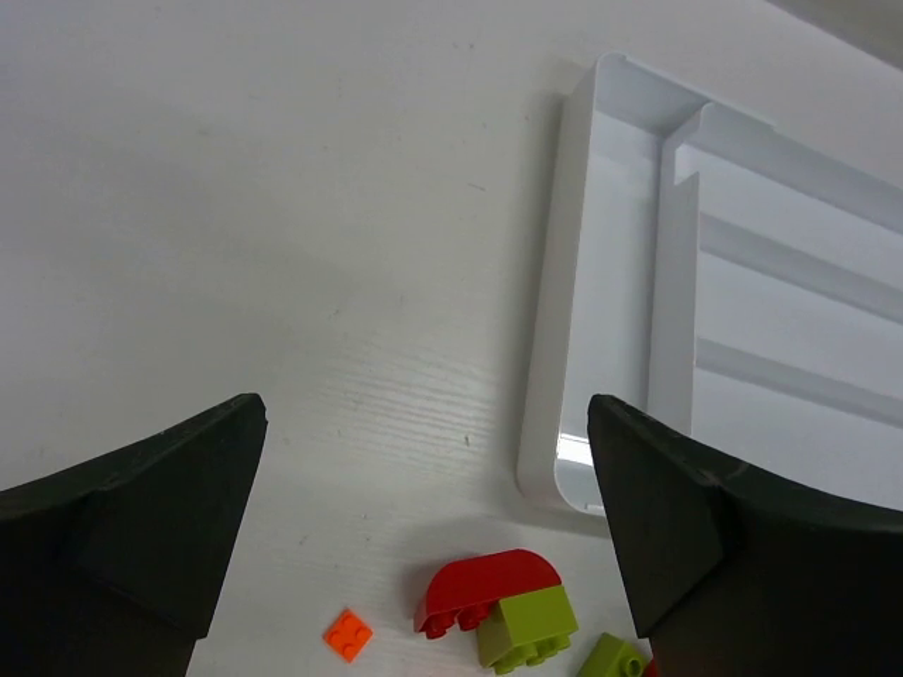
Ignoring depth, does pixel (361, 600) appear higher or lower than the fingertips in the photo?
Pixel (361, 600) is lower in the photo.
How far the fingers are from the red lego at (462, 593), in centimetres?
Estimated at 12.0 cm.
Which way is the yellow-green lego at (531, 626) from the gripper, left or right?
Should be right.
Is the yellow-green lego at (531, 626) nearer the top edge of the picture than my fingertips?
No.
